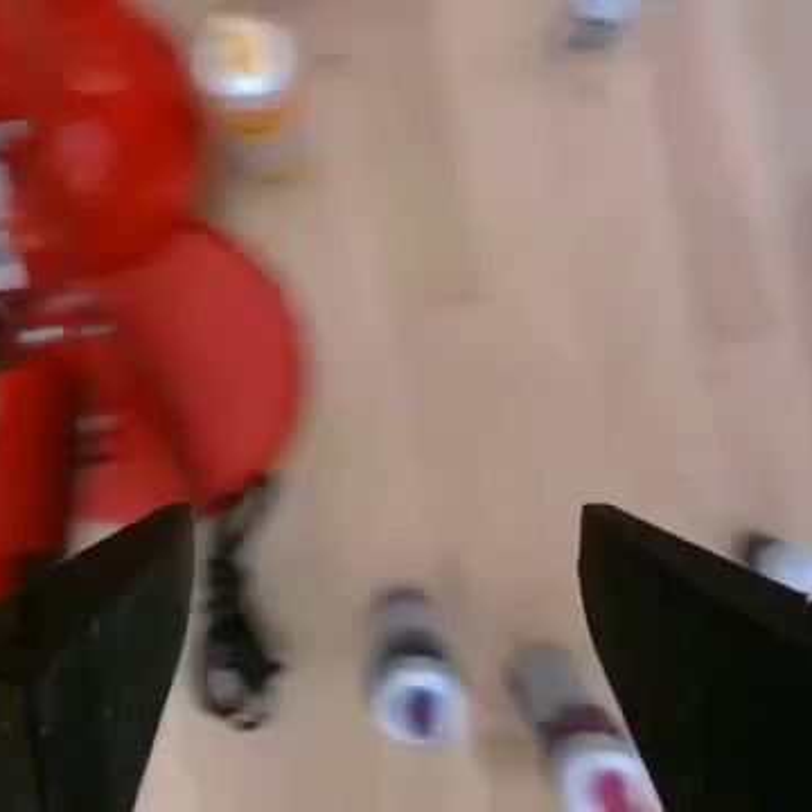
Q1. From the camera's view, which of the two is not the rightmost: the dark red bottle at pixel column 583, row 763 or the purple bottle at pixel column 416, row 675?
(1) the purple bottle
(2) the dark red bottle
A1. 1

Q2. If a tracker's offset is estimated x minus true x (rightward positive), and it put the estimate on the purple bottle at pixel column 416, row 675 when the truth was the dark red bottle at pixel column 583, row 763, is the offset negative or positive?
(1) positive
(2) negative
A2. 2

